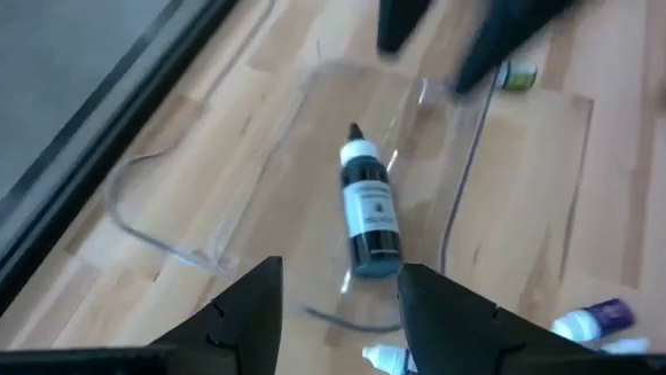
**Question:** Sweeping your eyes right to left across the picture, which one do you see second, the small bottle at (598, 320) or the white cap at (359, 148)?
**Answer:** the white cap

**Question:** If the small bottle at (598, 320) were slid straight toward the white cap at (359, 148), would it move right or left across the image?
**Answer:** left

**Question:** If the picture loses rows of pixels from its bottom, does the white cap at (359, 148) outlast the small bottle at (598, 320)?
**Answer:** yes

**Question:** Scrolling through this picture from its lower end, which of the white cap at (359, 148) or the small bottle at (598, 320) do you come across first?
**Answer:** the small bottle

